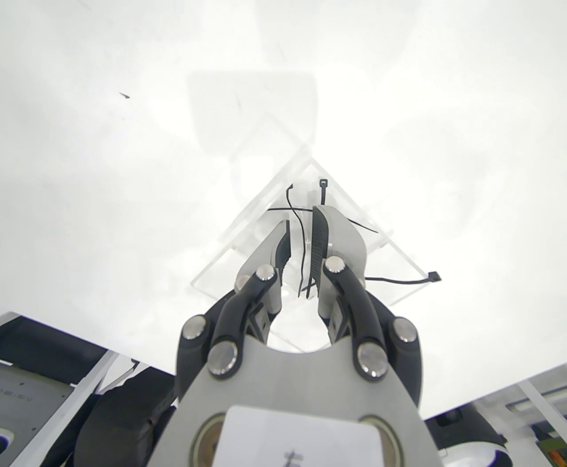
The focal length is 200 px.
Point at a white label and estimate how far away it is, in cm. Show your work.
Pixel: (254, 437)
Opposite edges: (220, 436), (379, 436)
Apparent size = 379 − 220 = 159 px
Real size ≈ 3.5 cm
Depth = focal length × real size / apparent size = 200 × 3.5 / 159 = 4.4 cm
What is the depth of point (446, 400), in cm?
24.4
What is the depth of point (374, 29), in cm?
9.3
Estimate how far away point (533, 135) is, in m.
0.114
